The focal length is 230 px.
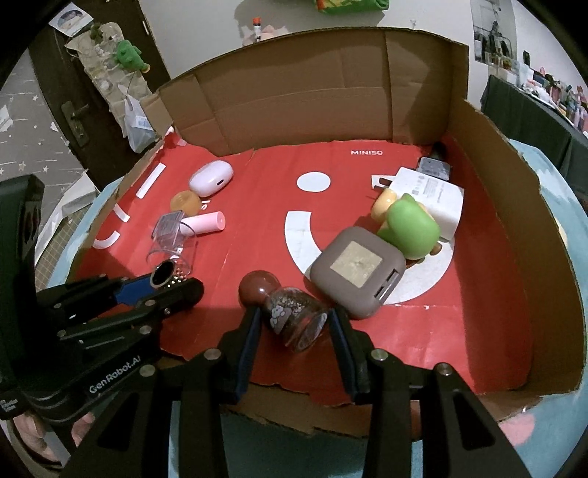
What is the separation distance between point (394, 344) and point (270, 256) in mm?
106

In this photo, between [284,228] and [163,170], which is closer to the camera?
[284,228]

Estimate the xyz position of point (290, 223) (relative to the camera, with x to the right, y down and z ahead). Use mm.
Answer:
(-3, -26, 181)

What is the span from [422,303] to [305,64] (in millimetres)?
238

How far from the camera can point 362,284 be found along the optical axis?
0.390ft

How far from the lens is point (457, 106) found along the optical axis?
142 mm

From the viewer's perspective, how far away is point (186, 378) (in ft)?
0.20

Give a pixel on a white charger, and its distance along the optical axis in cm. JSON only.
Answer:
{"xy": [430, 199], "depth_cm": 13.5}

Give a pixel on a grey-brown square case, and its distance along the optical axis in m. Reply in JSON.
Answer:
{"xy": [358, 270], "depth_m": 0.123}

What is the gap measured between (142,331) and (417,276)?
6.42 inches

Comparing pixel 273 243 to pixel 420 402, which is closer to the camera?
pixel 420 402

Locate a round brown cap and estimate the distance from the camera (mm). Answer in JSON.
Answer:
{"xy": [257, 286], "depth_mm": 129}

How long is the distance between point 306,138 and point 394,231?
18.3 centimetres

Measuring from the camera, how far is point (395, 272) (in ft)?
0.39

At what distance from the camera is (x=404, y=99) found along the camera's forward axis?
171 mm

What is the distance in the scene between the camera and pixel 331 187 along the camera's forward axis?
199mm

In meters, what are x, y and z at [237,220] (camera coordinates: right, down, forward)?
(-0.052, -0.032, 0.198)

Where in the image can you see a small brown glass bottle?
(294, 316)

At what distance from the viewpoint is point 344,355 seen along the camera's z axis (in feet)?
0.27

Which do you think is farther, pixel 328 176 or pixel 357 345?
pixel 328 176

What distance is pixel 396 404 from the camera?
5.1 cm
